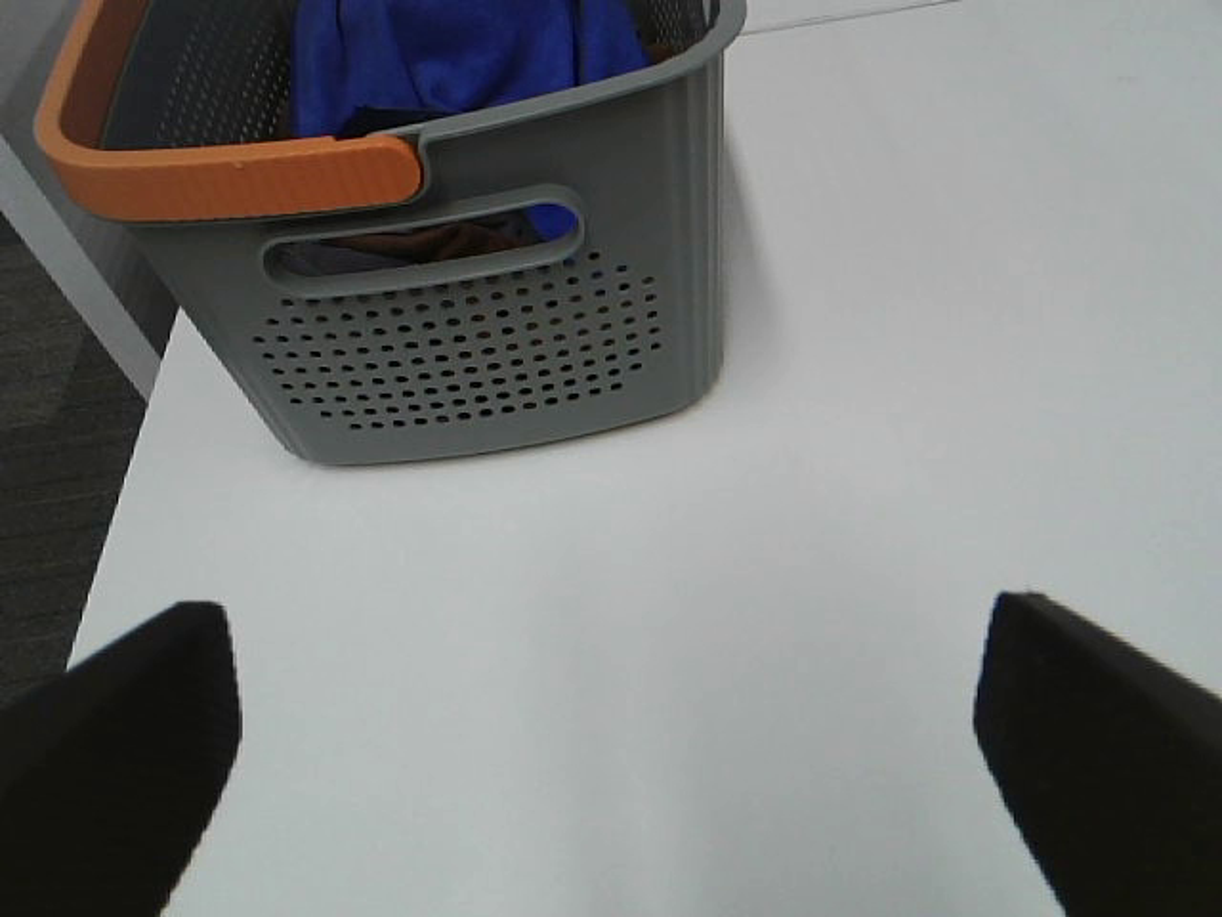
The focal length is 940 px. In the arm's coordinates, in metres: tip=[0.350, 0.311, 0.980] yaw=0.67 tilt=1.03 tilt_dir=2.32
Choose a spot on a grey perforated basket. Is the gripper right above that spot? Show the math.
Grey perforated basket: at (499, 365)
Spot straight below the gripper: below the image
Offset right in the image ≈ -0.067 m
Offset up in the image ≈ 0.218 m
Image right, in the arm's axes = (cos(yaw), sin(yaw)) = (cos(0.67), sin(0.67)) = (0.784, 0.621)
Image up, in the arm's axes = (-sin(yaw), cos(yaw)) = (-0.621, 0.784)
Move = offset right × image right + offset up × image up = -0.067 × (0.784, 0.621) + 0.218 × (-0.621, 0.784) = (-0.188, 0.129) m
Goal = tip + move = (0.350, 0.311) + (-0.188, 0.129) = (0.162, 0.440) m
Length of the move = √((-0.188)² + 0.129²) = 0.228 m
Lined up (within 0.02 m)? 0.228 ≥ 0.02, so no
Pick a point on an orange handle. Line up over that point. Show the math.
Orange handle: at (231, 176)
Spot straight below the gripper: below the image
Offset right in the image ≈ -0.134 m
Offset up in the image ≈ 0.207 m
Image right, in the arm's axes = (cos(yaw), sin(yaw)) = (cos(0.67), sin(0.67)) = (0.784, 0.621)
Image up, in the arm's axes = (-sin(yaw), cos(yaw)) = (-0.621, 0.784)
Move = offset right × image right + offset up × image up = -0.134 × (0.784, 0.621) + 0.207 × (-0.621, 0.784) = (-0.234, 0.079) m
Goal = tip + move = (0.350, 0.311) + (-0.234, 0.079) = (0.116, 0.390) m
Length of the move = √((-0.234)² + 0.079²) = 0.247 m
Lined up to begin with (within 0.02 m)? 0.247 ≥ 0.02, so no
